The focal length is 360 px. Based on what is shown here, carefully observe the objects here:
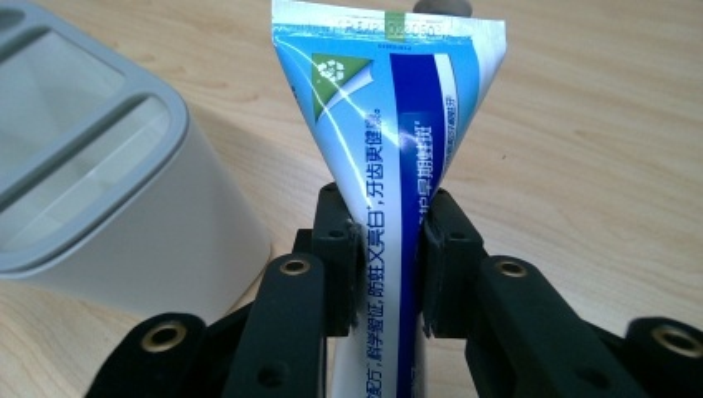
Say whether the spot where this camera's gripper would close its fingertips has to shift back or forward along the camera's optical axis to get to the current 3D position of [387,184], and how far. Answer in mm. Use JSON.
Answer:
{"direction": "back", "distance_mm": 29}

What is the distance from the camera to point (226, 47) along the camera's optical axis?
12.34 inches

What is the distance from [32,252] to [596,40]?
0.352 meters

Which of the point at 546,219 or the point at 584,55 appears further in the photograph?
the point at 584,55

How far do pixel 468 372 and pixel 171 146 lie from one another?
163mm

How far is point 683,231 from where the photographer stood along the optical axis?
195mm

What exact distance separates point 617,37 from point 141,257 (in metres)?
0.344

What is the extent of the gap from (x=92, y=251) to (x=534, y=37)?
1.035 feet

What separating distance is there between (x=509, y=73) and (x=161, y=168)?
247 mm

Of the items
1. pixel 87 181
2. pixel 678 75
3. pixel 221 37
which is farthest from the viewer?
pixel 221 37

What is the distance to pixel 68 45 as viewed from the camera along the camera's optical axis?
157 millimetres

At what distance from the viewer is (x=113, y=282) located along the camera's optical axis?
4.78 inches

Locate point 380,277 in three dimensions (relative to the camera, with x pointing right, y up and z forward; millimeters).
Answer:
(7, -19, 86)

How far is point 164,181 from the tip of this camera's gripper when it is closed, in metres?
0.070

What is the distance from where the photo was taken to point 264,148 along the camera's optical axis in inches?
9.98

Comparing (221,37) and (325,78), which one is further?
(221,37)

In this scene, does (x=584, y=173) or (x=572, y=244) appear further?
(x=584, y=173)

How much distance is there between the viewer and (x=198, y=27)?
0.332 metres

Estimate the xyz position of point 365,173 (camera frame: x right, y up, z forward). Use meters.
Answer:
(0.003, 0.006, 0.084)

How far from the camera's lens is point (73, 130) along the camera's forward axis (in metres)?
0.119

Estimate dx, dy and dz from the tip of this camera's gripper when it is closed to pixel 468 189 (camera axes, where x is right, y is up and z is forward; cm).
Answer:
(6.3, 1.2, 10.9)

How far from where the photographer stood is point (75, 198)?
0.411 feet

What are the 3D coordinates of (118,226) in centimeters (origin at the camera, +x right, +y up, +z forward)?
(-7.0, -0.8, 10.8)

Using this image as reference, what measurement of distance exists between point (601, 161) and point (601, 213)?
0.037 metres

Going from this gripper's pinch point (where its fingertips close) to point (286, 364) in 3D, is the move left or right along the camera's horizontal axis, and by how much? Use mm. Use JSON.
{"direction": "left", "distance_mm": 18}

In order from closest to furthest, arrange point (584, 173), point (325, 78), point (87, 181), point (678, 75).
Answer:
point (325, 78), point (87, 181), point (584, 173), point (678, 75)

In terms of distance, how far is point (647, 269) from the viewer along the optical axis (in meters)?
0.188
